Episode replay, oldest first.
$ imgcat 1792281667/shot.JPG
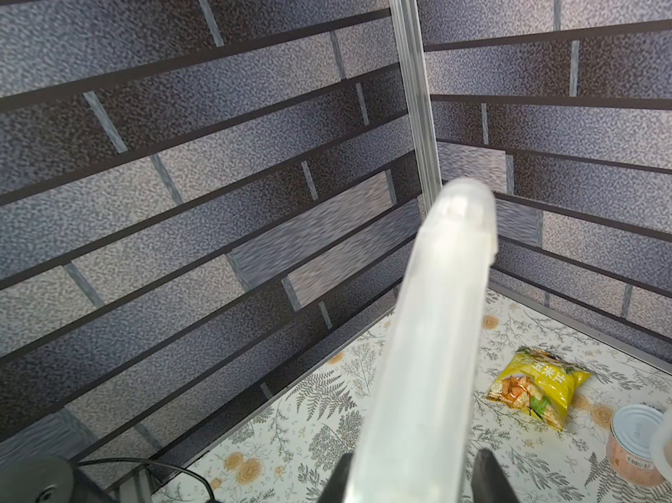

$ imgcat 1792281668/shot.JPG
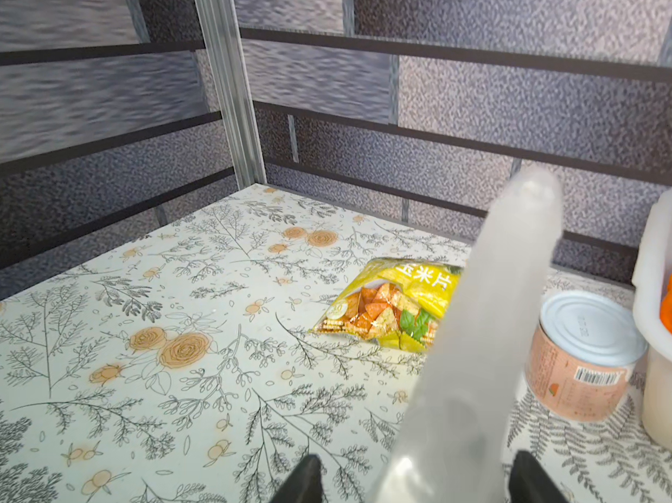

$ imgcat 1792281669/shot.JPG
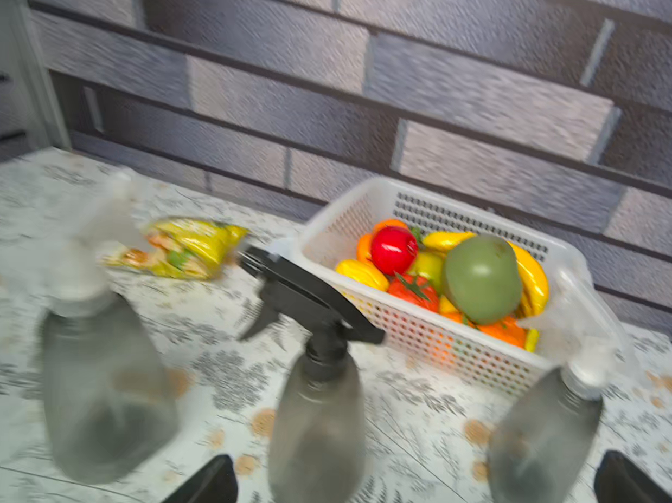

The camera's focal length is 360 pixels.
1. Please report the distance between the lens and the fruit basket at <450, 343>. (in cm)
about 37.3 cm
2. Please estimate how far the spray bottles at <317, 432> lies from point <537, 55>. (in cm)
about 50.6 cm
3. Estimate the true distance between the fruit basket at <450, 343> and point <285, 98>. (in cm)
about 45.0 cm
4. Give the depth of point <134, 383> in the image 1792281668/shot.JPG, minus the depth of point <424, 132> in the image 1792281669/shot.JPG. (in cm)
-23.7 cm
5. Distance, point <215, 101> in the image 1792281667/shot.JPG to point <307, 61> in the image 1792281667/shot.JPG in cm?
about 16.3 cm
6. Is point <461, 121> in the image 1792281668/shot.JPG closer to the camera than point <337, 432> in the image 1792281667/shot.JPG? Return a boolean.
true
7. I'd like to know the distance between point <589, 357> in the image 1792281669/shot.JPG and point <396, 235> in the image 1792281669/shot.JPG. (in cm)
about 26.6 cm
